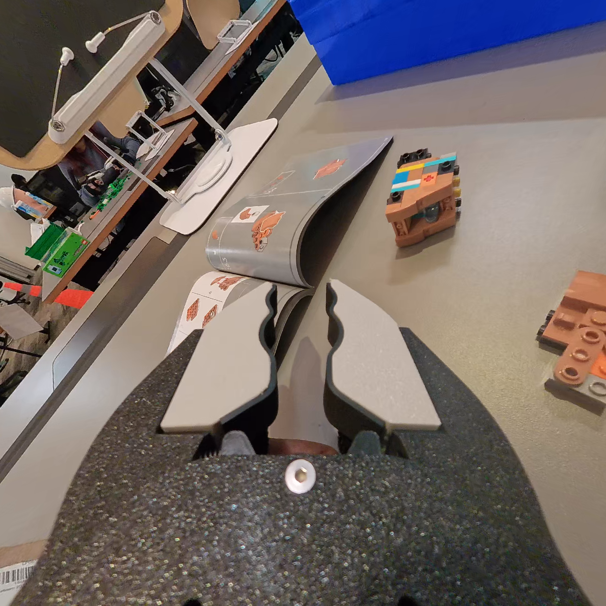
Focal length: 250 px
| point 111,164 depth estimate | 165 centimeters |
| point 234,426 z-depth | 7 centimeters |
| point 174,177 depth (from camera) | 149 centimeters |
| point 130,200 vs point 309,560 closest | Point 309,560 |
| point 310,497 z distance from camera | 5 centimeters |
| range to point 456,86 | 22 centimeters |
